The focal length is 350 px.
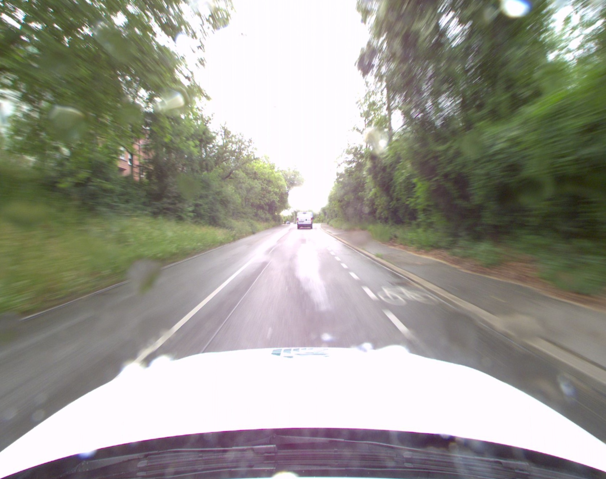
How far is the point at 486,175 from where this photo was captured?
349 inches

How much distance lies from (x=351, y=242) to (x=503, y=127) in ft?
36.6

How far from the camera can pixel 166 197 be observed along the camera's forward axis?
2100 centimetres

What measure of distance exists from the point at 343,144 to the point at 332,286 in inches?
834

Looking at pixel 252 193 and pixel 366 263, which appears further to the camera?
pixel 252 193

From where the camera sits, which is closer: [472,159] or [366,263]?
[472,159]

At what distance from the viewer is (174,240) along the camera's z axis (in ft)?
55.0

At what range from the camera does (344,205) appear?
34129mm

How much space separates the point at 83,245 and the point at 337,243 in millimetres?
12661

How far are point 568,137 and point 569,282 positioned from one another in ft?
8.22

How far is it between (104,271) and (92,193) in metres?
7.14

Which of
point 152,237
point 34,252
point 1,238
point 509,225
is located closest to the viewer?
point 1,238

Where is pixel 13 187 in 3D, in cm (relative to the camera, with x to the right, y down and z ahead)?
(-1055, -188, 1237)

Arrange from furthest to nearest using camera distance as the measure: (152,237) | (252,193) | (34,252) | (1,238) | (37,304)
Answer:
(252,193) → (152,237) → (34,252) → (1,238) → (37,304)

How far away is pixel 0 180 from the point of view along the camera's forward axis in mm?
11784

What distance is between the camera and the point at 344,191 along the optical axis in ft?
90.2

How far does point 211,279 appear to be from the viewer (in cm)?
913

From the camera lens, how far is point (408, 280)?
8.13 m

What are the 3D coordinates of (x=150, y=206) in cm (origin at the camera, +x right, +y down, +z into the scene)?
(-922, -199, 2082)

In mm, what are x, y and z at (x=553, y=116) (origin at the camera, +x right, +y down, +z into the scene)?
(4760, -2327, 6632)

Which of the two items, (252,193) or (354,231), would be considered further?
(252,193)

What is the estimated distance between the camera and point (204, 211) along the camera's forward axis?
83.9 feet

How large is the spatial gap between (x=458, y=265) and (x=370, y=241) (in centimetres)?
1013
